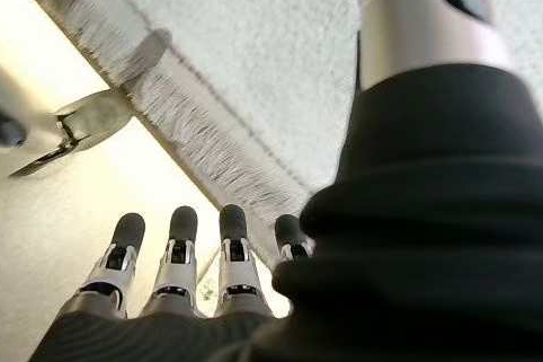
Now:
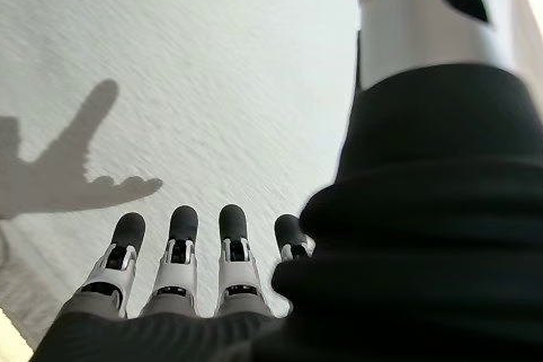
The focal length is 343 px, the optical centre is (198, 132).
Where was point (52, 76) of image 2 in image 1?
out of view
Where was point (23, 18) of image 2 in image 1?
out of view
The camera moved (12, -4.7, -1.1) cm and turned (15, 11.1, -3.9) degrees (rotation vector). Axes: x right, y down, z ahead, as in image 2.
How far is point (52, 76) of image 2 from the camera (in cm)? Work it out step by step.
Same point in image 1: out of view, so can't triangulate
Depth ≈ 27.6 cm
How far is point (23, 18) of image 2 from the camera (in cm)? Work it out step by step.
Same point in image 1: out of view, so can't triangulate
Depth ≈ 27.4 cm
